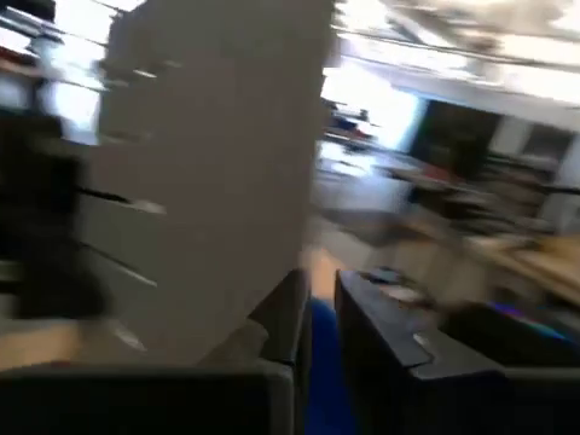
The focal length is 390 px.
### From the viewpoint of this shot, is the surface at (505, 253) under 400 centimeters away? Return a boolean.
true

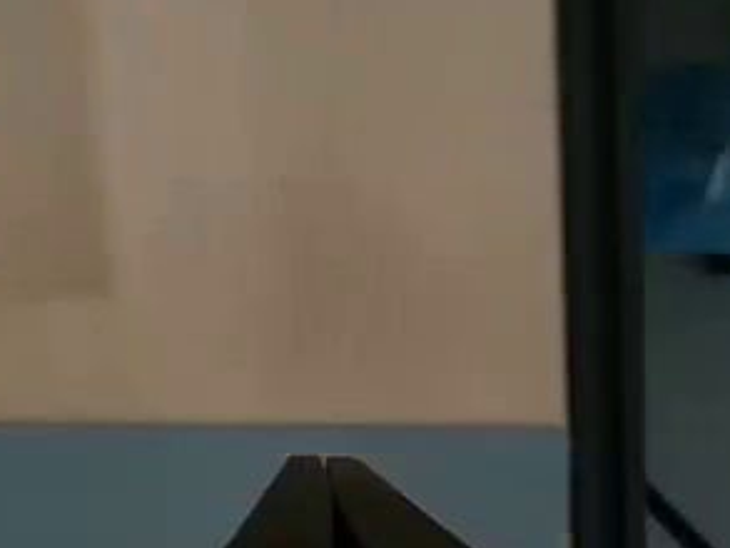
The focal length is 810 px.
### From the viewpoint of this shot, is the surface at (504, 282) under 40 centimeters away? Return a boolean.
true

